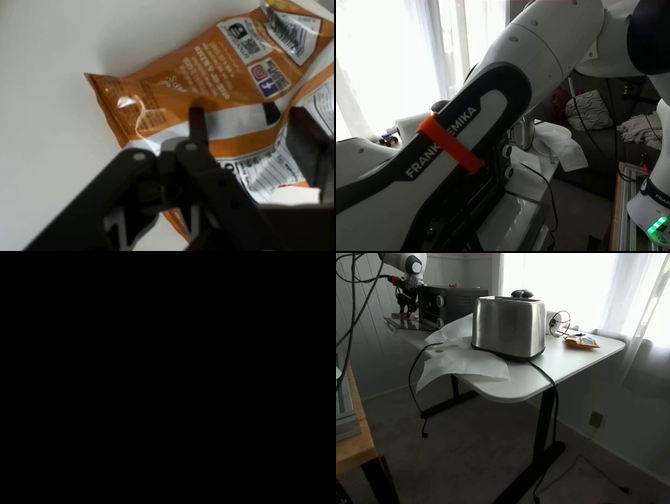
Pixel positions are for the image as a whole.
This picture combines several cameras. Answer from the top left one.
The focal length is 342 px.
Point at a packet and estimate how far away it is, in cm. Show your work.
Pixel: (187, 78)
Edges: (200, 33), (284, 186)
Size in the image = sqrt((284 - 200)**2 + (186 - 33)**2) = 175 px
Actual size ~ 9.2 cm
Depth = focal length * actual size / size in the image = 342 * 9.2 / 175 = 18.0 cm
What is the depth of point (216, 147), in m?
0.158
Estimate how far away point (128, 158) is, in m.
0.116
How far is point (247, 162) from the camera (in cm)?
15.9
